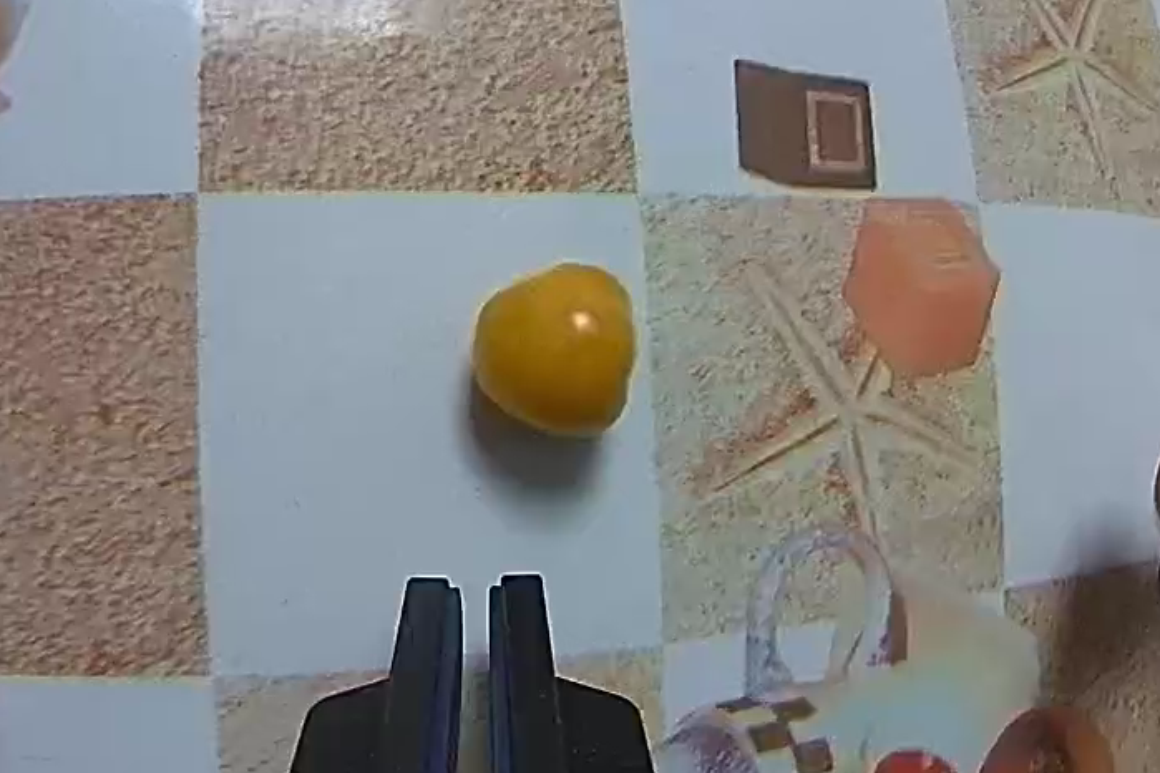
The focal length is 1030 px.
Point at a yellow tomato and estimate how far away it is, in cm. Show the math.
Position in the image: (555, 347)
Endpoints: (541, 433), (566, 264)
Span in the image = √((566 − 541)² + (433 − 264)²) = 171 px
Real span ≈ 2.2 cm
Distance = focal length × real span / span in the image = 1030 × 2.2 / 171 = 13.3 cm
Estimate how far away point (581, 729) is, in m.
0.095
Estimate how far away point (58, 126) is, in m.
0.137
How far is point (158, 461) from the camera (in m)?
0.135
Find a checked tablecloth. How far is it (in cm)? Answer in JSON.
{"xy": [409, 92], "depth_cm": 14.7}
